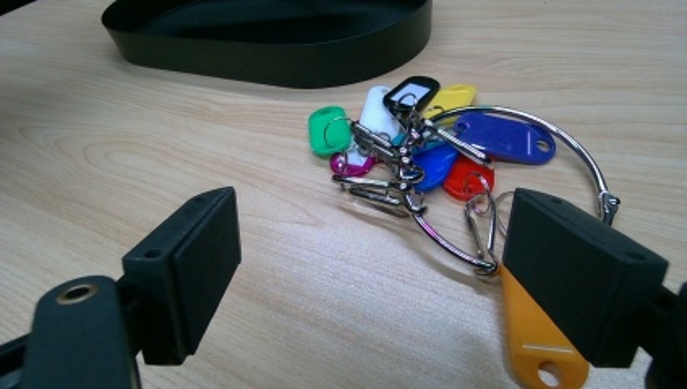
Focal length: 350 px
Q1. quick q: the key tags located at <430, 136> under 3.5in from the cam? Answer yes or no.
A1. No

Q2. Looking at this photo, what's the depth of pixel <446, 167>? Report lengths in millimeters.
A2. Pixel <446, 167> sits about 155mm away.

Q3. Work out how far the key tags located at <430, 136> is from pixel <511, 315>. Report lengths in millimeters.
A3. Best guess: 83mm.

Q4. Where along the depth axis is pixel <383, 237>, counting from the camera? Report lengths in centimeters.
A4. The camera is 14.6cm from pixel <383, 237>.

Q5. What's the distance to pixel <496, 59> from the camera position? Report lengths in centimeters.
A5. 22.8cm.

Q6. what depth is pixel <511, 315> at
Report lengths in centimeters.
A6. 11.2cm, roughly.

